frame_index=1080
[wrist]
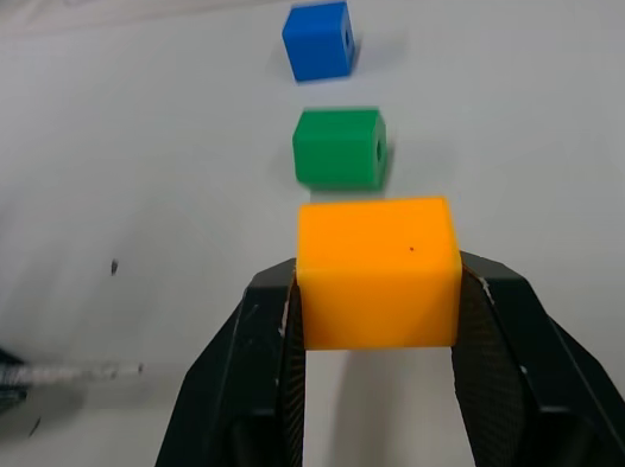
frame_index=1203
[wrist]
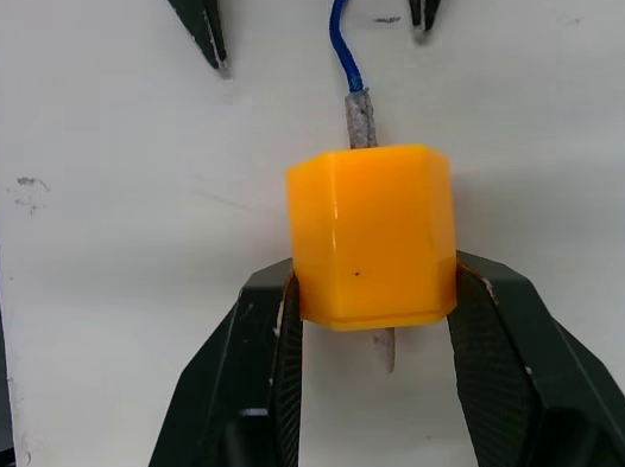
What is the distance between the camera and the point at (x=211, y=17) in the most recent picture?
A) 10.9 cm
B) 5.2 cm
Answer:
A
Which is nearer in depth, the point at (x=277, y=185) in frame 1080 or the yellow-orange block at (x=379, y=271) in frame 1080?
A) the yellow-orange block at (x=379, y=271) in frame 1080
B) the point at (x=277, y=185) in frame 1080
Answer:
A
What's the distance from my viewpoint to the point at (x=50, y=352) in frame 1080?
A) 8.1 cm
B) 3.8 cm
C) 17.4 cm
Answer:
C
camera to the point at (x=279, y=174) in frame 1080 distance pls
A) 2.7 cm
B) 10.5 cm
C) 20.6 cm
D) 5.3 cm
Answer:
C
